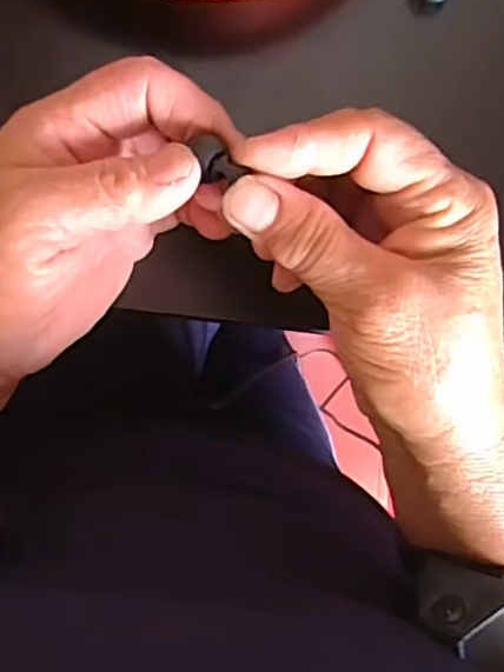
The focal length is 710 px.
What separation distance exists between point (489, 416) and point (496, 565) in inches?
2.31

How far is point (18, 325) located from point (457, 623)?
0.173 meters

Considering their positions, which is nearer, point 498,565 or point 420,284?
point 420,284

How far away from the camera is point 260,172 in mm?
222

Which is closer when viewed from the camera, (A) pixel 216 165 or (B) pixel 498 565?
(A) pixel 216 165

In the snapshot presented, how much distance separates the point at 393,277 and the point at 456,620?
11.6 cm

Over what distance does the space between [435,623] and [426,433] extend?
0.208 feet

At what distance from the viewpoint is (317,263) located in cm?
22.0

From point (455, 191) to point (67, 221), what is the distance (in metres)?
0.119

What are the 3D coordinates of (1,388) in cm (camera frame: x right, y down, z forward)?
(-9.2, 1.9, 26.2)

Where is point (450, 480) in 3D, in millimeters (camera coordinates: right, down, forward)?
(68, 50, 243)

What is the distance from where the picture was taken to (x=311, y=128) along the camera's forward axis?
218mm

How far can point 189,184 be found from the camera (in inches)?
8.79

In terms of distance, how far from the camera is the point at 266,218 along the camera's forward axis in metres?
0.224

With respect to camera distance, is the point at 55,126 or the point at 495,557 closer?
the point at 55,126

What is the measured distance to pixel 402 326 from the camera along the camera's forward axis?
21.8 centimetres

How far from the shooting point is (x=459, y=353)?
0.225 meters

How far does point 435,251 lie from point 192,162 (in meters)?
0.081

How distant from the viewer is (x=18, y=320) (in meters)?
0.226

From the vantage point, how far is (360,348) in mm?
226

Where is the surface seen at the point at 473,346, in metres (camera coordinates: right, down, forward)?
(0.070, 0.003, 0.226)
